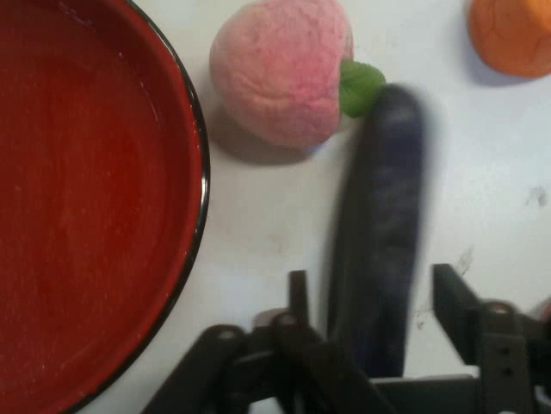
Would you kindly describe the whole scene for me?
A white, slightly scuffed surface holds a red dish with a dark rim on the left and a pink peach with a green leaf near the top. A long, dark purple object, blurred as if by motion, is between the black gripper fingers at the bottom. Part of an orange object is visible in the top right corner.
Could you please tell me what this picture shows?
The picture shows a robotic gripper near a dark, blurry, eggplant-like object, with a pink toy peach and a red dish with a dark rim on a white surface.
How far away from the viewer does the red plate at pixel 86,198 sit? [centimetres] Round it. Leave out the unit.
27
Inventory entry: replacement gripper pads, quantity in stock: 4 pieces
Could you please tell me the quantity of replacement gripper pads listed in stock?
The listed quantity in stock is 4 pieces.
